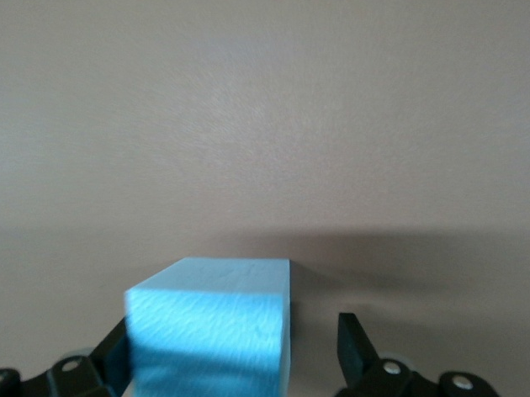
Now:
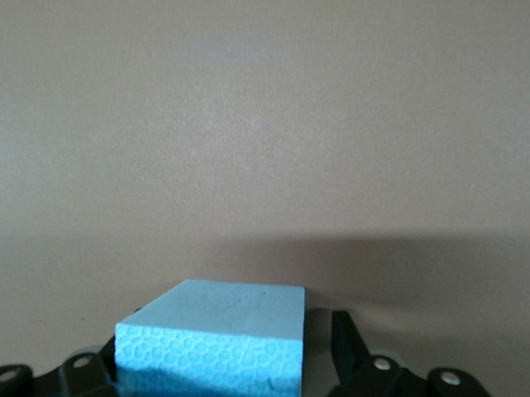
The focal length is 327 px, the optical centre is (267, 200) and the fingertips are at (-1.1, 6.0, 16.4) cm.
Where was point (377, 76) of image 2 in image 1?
[369, 71]
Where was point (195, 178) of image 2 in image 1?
[205, 160]
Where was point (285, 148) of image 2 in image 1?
[286, 134]
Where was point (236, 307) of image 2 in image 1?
[228, 275]
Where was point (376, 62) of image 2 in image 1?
[369, 57]
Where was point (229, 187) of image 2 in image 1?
[235, 169]
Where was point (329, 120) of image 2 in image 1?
[325, 110]
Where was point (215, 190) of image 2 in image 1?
[223, 171]
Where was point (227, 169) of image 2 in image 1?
[234, 152]
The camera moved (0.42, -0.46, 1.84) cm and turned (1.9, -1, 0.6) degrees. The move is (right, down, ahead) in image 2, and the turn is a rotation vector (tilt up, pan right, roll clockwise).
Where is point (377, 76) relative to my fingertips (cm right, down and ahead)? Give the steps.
In image 1: (369, 71)
Lens distortion: small
Corrected for the turn = (369, 71) rotated by (-1.9, 1, -0.6) degrees = (373, 82)
Disparity in y = 82 − 76 = 6 px, too small to triangulate
Depth by eye ≈ 14.8 cm
Right of the camera = (x − centre x) × depth / focal length = (377 − 267) × 14.8 / 327 = 5.0 cm
Down from the camera = (y − centre y) × depth / focal length = (76 − 200) × 14.8 / 327 = -5.6 cm
Offset = (right, down, depth) − fingertips = (5.0, -5.6, 14.8) − (-1.1, 6.0, 16.4) = (6.1, -11.6, -1.6) cm
Would the fingertips close on that exact spot? no
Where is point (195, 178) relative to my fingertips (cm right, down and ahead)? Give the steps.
In image 1: (205, 160)
Lens distortion: small
Corrected for the turn = (205, 160) rotated by (-1.9, 1, -0.6) degrees = (211, 172)
Disparity in x = 211 − 195 = 16 px
Pixels from centre = 211 − 267 = -56 px
Depth = (focal length × move right − pixels from centre × move ahead) / disparity = (327 × 0.42 − (-56) × 1.84) / 16 = (137.34 − (-103.04)) / 16 = 240.38 / 16 = 15.0 cm
Right of the camera = (x − centre x) × depth / focal length = (195 − 267) × 15.0 / 327 = -3.3 cm
Down from the camera = (y − centre y) × depth / focal length = (178 − 200) × 15.0 / 327 = -1.0 cm
Offset = (right, down, depth) − fingertips = (-3.3, -1.0, 15.0) − (-1.1, 6.0, 16.4) = (-2.2, -7.0, -1.4) cm
Would the fingertips close on that exact spot? no
